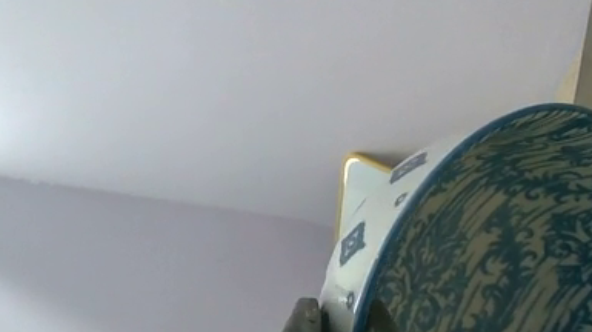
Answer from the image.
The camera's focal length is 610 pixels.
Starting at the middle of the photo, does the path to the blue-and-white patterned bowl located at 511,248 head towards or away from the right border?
Towards.
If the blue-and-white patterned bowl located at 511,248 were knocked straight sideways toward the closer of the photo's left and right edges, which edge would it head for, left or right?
Right.
